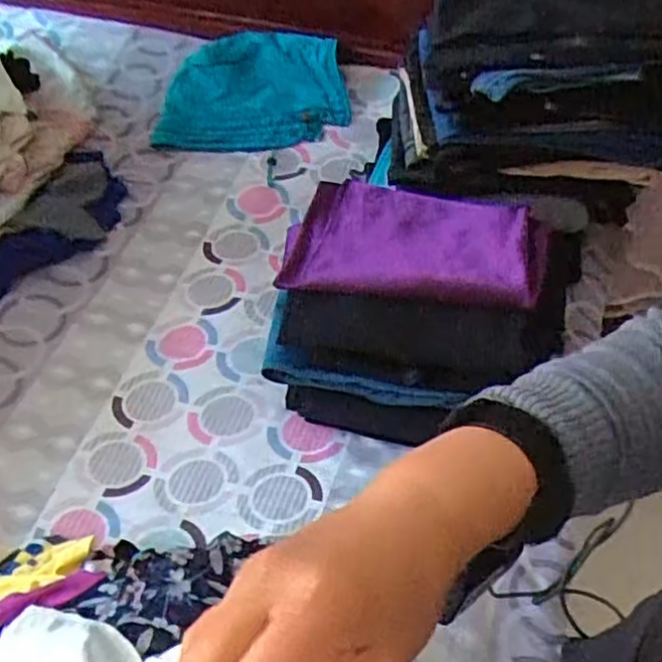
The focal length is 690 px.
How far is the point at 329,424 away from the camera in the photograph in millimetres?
918

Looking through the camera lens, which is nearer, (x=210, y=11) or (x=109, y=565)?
(x=109, y=565)

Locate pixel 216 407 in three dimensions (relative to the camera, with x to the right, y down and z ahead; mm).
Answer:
(-156, 105, 952)

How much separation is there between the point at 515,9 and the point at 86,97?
96.5 cm

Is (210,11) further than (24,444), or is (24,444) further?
(210,11)

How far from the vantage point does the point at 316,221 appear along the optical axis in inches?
34.86

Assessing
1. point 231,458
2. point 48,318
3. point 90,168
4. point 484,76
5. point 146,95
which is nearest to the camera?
point 484,76

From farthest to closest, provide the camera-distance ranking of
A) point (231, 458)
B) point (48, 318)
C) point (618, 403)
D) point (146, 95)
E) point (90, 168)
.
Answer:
point (146, 95), point (90, 168), point (48, 318), point (231, 458), point (618, 403)

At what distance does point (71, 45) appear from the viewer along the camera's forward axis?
153.2 cm

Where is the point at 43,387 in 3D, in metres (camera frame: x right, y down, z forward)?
(-0.405, 0.080, 0.980)

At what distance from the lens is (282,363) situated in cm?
86.1

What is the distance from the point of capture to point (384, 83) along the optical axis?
4.504 feet

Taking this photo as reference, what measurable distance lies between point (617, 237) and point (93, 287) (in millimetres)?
807

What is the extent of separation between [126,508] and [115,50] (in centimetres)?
106.8

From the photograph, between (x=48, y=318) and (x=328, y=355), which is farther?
(x=48, y=318)

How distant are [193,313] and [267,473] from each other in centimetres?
28.5

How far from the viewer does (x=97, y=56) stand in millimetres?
1499

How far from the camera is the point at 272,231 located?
3.771 feet

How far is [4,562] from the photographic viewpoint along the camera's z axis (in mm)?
805

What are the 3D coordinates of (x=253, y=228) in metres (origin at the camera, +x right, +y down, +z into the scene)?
(-0.131, -0.172, 1.170)

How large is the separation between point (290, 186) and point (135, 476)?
57.3cm

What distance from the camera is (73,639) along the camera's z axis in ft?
2.00

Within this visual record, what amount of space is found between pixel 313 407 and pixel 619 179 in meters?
0.50
